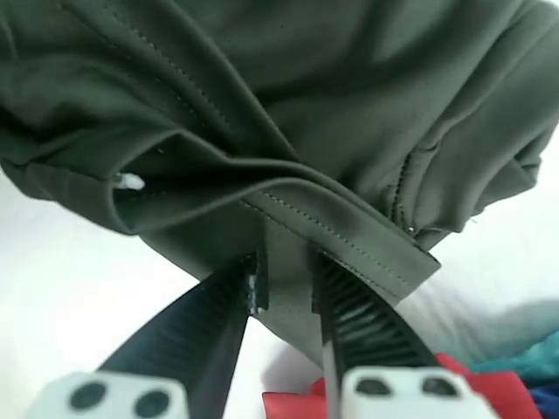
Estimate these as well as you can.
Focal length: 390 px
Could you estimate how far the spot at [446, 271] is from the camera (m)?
~0.156 m
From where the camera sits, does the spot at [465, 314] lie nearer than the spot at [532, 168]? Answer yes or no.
No
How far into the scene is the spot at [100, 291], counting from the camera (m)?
~0.155 m
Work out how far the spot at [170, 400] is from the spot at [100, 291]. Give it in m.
~0.100 m
